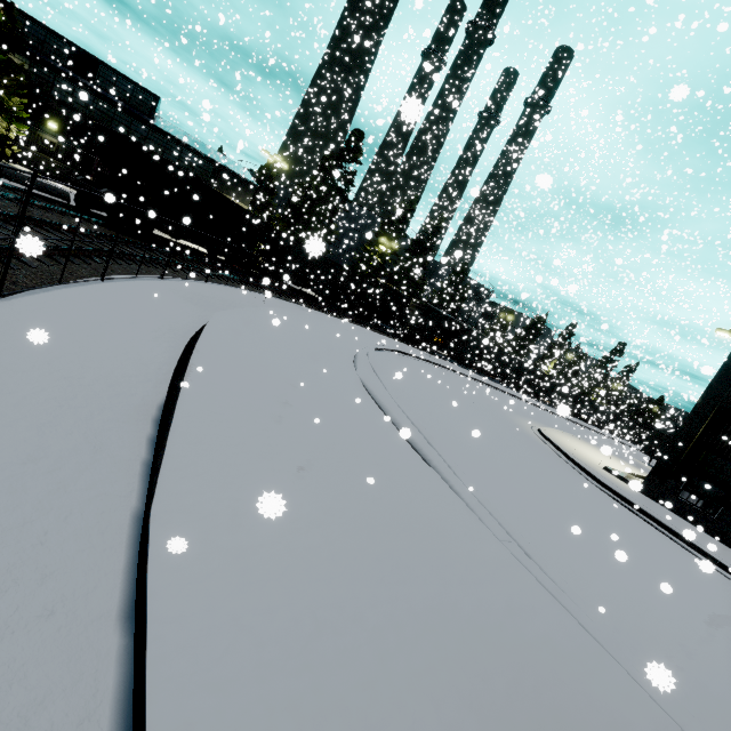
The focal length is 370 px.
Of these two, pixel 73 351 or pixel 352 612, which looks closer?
pixel 352 612

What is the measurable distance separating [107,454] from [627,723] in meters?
5.90

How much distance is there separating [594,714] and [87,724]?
4118 mm

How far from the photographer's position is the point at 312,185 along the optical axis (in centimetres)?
4478

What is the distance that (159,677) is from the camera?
2.14 metres

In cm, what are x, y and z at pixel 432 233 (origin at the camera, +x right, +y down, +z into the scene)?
(900, -1778, 4925)

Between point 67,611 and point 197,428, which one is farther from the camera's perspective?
point 197,428

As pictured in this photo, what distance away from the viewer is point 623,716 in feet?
11.7

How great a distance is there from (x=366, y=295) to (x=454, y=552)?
38285 millimetres

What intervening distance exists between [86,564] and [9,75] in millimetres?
35816

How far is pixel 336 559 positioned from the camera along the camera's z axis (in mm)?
3725

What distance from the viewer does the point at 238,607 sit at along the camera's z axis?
109 inches

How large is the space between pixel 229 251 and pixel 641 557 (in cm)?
2710

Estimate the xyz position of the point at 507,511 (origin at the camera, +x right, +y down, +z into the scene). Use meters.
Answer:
(3.11, 3.19, 8.00)

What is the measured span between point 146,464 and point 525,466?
11991mm

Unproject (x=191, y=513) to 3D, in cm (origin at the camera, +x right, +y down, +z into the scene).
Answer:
(-162, 137, 339)

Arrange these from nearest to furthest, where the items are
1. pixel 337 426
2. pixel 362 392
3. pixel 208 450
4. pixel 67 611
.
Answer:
1. pixel 67 611
2. pixel 208 450
3. pixel 337 426
4. pixel 362 392

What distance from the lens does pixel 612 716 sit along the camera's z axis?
3479mm

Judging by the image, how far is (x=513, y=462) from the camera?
41.2 feet

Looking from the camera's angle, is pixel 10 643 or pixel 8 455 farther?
pixel 8 455

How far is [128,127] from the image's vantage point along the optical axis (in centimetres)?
3022

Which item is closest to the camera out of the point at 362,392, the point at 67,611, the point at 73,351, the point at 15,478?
the point at 67,611

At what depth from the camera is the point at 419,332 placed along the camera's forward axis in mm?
41406
